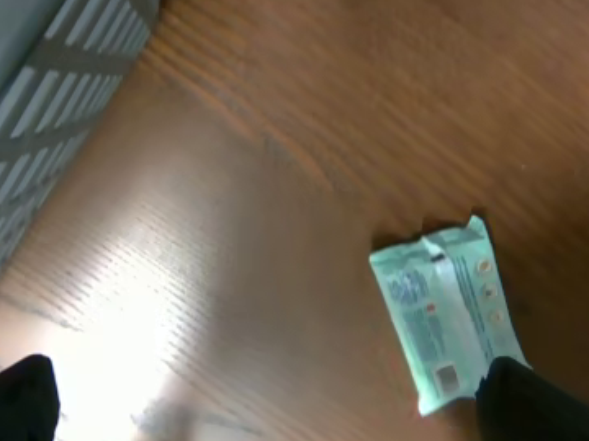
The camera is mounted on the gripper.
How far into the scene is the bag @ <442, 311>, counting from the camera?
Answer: 38.0 cm
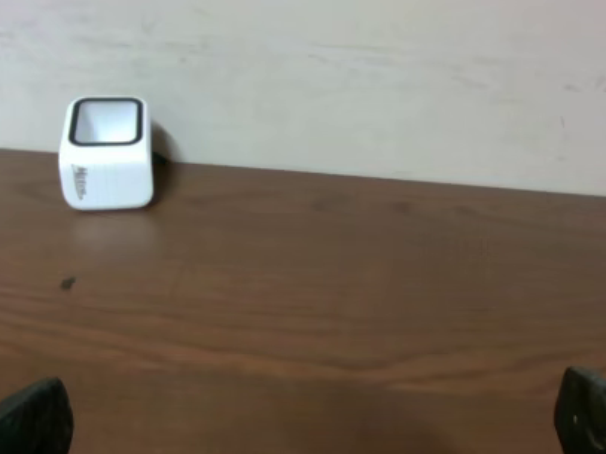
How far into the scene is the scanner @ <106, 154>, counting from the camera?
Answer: 46.6 cm
